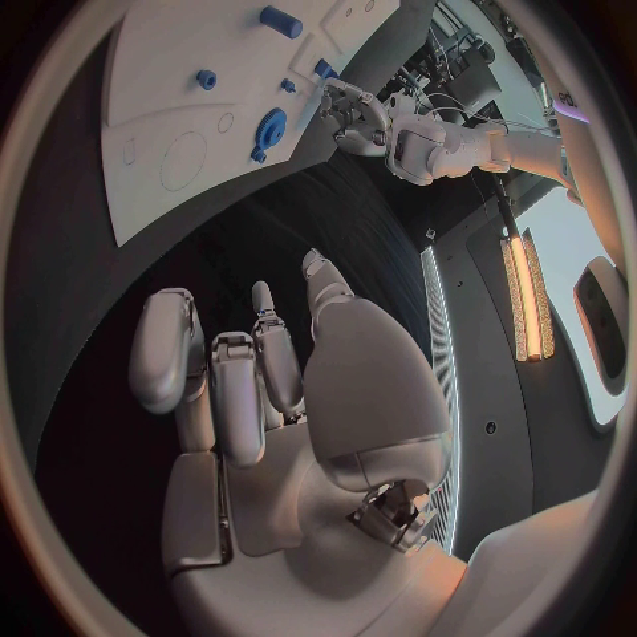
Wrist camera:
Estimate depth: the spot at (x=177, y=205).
0.6 feet
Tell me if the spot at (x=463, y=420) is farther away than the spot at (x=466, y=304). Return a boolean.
false
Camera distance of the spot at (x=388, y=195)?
7.4 feet
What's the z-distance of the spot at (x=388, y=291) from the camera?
4.7 feet
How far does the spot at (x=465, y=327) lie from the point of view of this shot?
4.5 feet
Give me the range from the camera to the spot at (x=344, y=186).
5.1 feet
